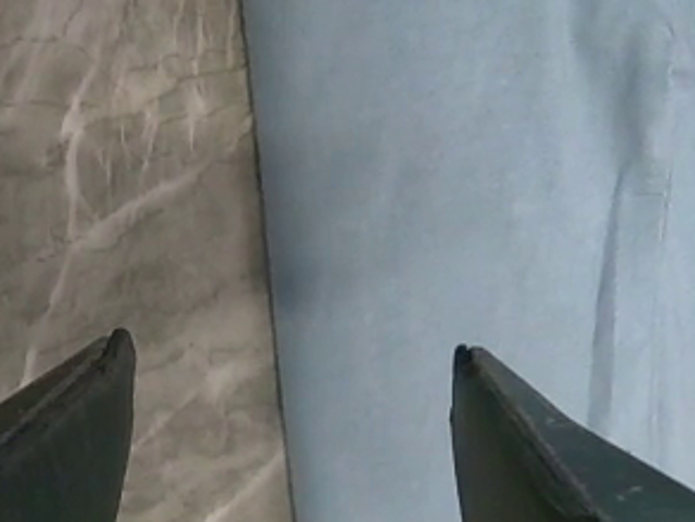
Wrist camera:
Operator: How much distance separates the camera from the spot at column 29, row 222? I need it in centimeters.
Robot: 17.5
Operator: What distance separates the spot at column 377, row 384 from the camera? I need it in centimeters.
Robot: 22.8
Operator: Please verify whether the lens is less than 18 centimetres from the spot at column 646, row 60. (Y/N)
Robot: N
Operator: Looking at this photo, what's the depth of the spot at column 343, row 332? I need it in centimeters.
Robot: 21.9
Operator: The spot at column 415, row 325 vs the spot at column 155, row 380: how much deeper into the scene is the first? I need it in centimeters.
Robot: 3.2
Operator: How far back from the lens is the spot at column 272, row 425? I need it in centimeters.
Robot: 21.5
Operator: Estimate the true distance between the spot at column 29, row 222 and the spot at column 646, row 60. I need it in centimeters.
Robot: 16.3
